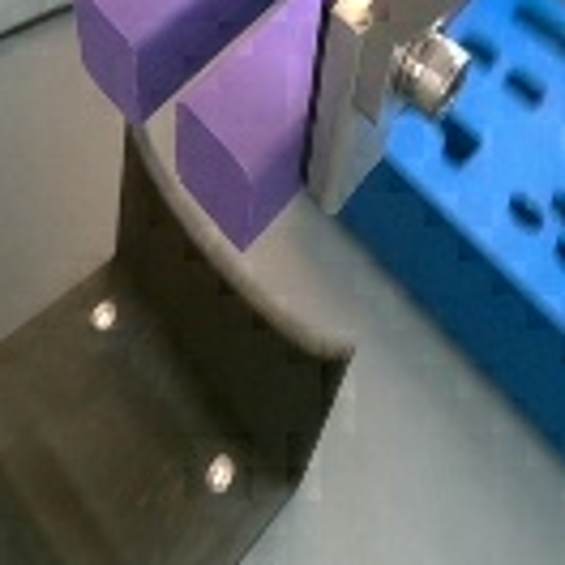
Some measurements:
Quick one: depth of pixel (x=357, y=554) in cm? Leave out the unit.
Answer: 28.9
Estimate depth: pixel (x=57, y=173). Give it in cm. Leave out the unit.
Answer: 34.9
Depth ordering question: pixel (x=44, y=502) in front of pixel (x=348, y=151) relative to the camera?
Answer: no
